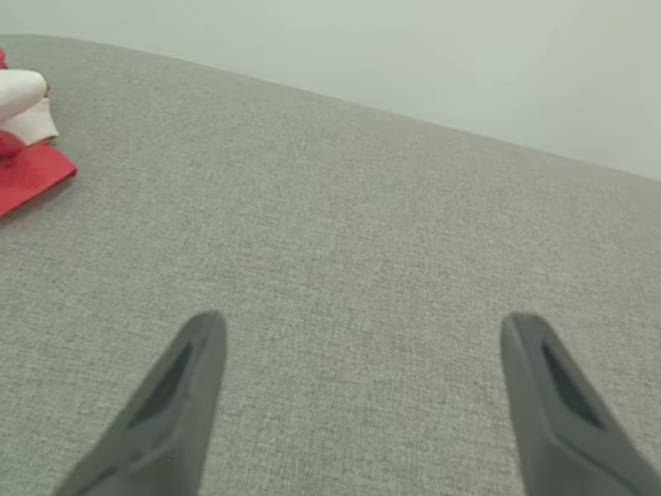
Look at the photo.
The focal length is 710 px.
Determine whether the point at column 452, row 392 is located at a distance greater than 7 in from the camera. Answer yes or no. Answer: yes
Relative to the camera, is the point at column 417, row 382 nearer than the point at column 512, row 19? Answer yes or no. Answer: yes
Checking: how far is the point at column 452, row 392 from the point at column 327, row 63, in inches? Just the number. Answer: 17.4
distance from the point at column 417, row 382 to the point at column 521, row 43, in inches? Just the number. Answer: 17.1
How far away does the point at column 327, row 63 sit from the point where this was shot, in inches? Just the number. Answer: 24.8
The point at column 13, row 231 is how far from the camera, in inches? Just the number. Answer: 11.1
